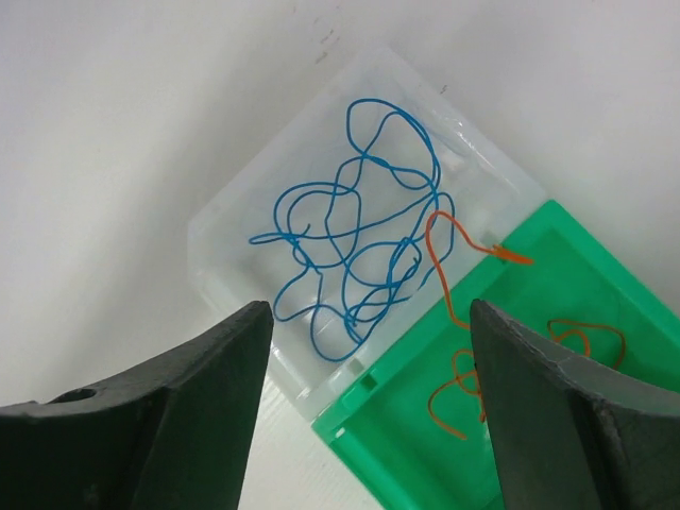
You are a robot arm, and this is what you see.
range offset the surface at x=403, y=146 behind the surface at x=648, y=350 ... 8 centimeters
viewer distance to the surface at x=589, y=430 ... 6 centimeters
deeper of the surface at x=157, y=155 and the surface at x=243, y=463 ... the surface at x=157, y=155
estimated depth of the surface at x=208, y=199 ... 34 centimeters
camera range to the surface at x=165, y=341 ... 33 centimeters
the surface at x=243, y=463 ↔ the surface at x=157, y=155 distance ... 28 centimeters
